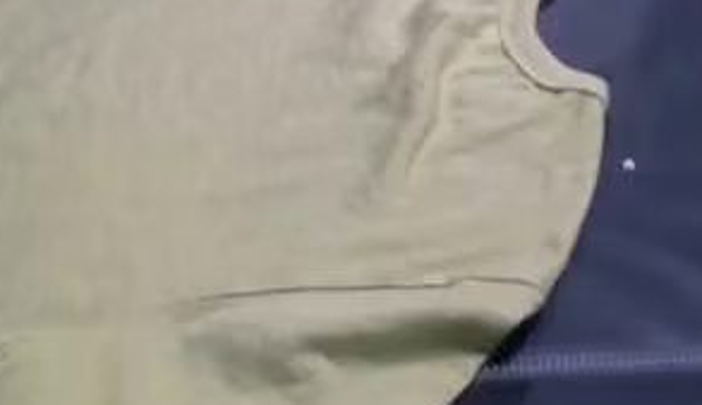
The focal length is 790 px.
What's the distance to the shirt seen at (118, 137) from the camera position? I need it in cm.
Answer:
39.0 centimeters
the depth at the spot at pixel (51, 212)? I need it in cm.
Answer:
35.0 centimeters
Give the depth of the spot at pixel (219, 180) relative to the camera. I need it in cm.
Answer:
35.2 centimeters
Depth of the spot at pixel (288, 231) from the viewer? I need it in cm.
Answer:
32.0 centimeters
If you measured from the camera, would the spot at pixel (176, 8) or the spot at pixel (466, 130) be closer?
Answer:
The spot at pixel (466, 130)
